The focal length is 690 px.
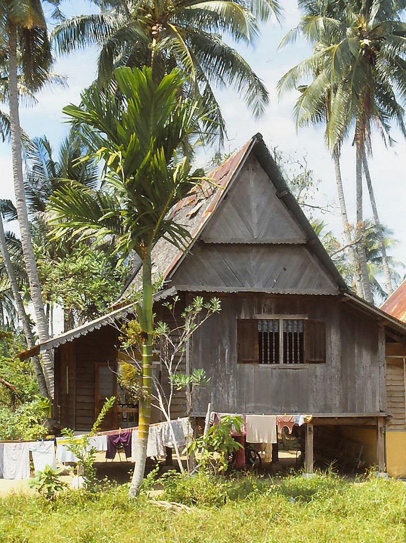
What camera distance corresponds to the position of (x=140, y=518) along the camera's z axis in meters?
9.67

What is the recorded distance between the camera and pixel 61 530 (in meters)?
9.04

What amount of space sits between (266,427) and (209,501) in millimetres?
3505

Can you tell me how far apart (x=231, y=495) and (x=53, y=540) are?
10.9 ft

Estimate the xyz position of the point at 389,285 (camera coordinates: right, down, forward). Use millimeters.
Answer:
(9076, 682, 33469)

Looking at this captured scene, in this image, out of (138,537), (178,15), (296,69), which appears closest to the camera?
(138,537)

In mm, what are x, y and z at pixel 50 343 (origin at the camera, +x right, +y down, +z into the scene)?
(-2970, 1405, 13383)

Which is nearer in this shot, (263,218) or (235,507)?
(235,507)

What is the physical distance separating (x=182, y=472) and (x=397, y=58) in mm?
18015

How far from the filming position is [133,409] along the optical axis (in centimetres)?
1579

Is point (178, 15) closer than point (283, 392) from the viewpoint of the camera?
No

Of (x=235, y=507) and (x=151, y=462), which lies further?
(x=151, y=462)

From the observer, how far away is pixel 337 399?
15.3 metres

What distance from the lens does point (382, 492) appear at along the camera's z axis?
1108cm

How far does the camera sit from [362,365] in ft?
51.2

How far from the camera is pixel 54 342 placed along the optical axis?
526 inches

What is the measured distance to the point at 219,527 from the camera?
922cm

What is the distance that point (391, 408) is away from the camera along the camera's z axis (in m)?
16.0

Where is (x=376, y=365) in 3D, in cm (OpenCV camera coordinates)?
(394, 214, 1570)

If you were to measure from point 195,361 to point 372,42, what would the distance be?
15.7m

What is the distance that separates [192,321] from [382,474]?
5.52m

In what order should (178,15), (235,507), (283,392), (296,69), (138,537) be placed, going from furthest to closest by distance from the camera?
1. (296,69)
2. (178,15)
3. (283,392)
4. (235,507)
5. (138,537)

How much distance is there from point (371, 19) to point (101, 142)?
1690cm
